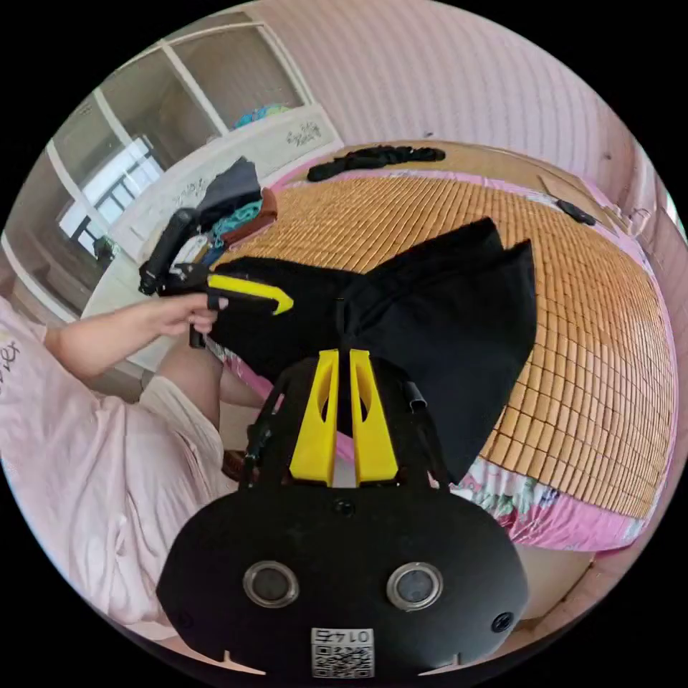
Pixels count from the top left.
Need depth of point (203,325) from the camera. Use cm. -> 22.2 centimeters
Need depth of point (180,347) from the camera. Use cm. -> 40.1 centimeters
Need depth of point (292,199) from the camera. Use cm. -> 69.9 centimeters
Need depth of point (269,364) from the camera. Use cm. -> 30.7 centimeters
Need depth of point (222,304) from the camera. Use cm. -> 19.5 centimeters
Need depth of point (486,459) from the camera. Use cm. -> 18.5 centimeters
